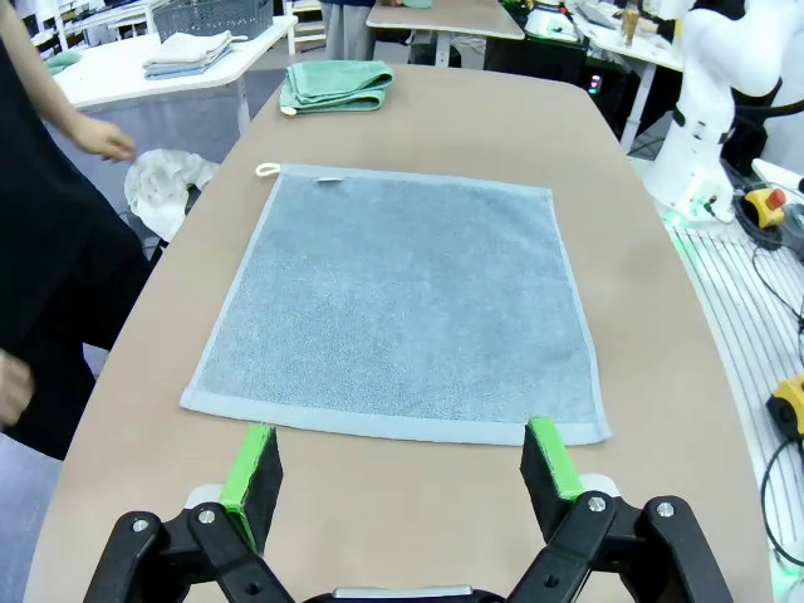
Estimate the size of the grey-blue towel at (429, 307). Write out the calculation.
True span ≈ 34.3 cm
Endpoints: (229, 291), (585, 321)
Span in pixels = √((585 - 229)² + (321 - 291)²) = 357 px
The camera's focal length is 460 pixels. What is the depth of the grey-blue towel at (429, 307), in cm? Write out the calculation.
Depth = focal length × true span / span in pixels = 460 × 34.3 / 357 = 44.2 cm
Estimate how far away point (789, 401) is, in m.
0.452
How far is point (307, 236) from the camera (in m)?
0.473
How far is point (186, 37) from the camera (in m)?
0.891
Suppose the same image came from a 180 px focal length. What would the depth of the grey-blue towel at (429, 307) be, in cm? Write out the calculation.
Depth = focal length × true span / span in pixels = 180 × 34.3 / 357 = 17.3 cm
